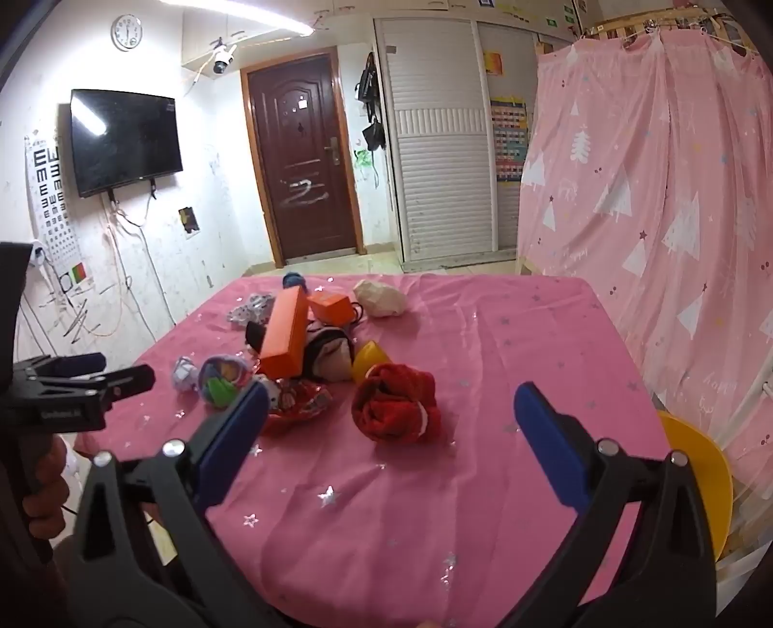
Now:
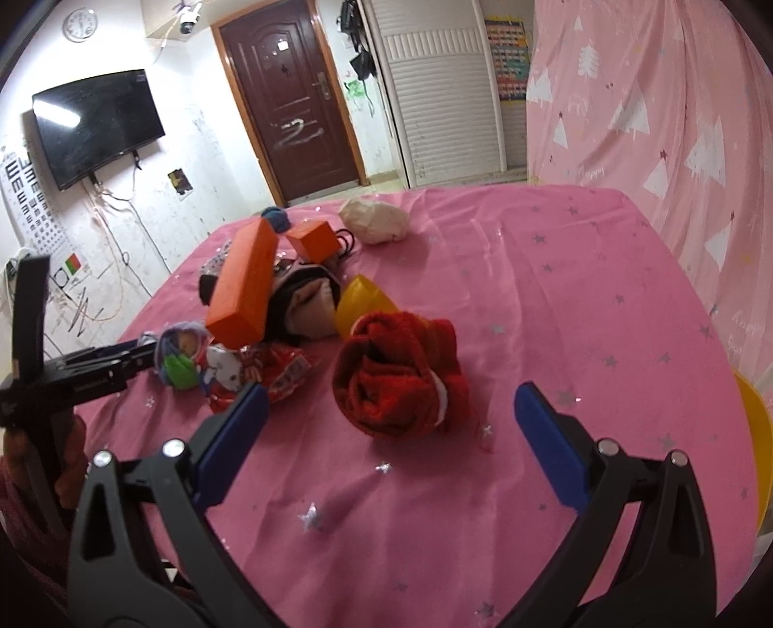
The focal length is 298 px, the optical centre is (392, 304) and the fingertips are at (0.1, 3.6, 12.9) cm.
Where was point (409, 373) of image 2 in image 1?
[404, 400]
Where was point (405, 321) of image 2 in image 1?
[403, 369]
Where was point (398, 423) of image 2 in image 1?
[394, 433]
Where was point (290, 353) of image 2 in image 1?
[316, 388]
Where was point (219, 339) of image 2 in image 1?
[263, 371]
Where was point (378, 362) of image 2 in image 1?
[385, 393]
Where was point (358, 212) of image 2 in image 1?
[369, 292]
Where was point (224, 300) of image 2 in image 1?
[276, 343]
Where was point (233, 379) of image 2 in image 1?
[272, 400]
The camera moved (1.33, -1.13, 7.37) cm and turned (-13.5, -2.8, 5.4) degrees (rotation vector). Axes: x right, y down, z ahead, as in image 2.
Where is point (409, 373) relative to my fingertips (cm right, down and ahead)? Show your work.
In image 1: (404, 400)
Lens distortion: too large to triangulate
Estimated depth ≈ 11.3 cm
Right of the camera = (x - centre x) × depth / focal length = (409 - 392) × 11.3 / 298 = 0.6 cm
Down from the camera = (y - centre y) × depth / focal length = (373 - 304) × 11.3 / 298 = 2.6 cm
Offset = (right, down, depth) - fingertips = (0.6, 2.6, 11.3) - (0.1, 3.6, 12.9) = (0.5, -1.0, -1.6) cm
Between the fingers? maybe
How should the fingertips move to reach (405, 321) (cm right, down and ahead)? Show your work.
In image 1: (403, 369)
Lens distortion: too large to triangulate
Estimated depth ≈ 12.1 cm
Right of the camera = (x - centre x) × depth / focal length = (405 - 392) × 12.1 / 298 = 0.5 cm
Down from the camera = (y - centre y) × depth / focal length = (321 - 304) × 12.1 / 298 = 0.7 cm
Offset = (right, down, depth) - fingertips = (0.5, 0.7, 12.1) - (0.1, 3.6, 12.9) = (0.4, -2.9, -0.8) cm
Between the fingers? no
